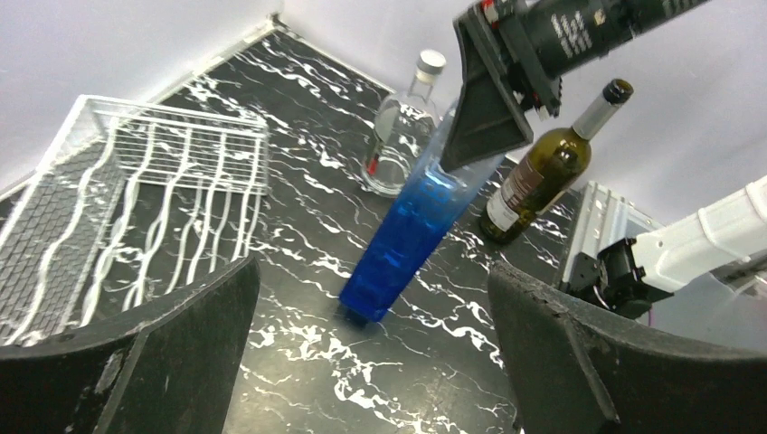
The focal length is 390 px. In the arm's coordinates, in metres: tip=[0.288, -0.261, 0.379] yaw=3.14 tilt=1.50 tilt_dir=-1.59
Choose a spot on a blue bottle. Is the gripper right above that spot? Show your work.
Blue bottle: at (405, 247)
Where the gripper would land: (296, 419)
Offset right in the image: about 0.080 m
Offset up in the image: about 0.135 m
Image right, in the arm's axes = (cos(yaw), sin(yaw)) = (cos(3.14), sin(3.14)) = (-1.000, 0.002)
Image up, in the arm's axes = (-sin(yaw), cos(yaw)) = (-0.002, -1.000)
Move = offset right * image right + offset up * image up = 0.080 * (-1.000, 0.002) + 0.135 * (-0.002, -1.000) = (-0.080, -0.135) m
New position = tip + move = (0.288, -0.261) + (-0.080, -0.135) = (0.208, -0.396) m
Length of the move = sqrt((-0.080)^2 + (-0.135)^2) = 0.157 m
Lined up (within 0.02 m)? 0.157 >= 0.02, so no
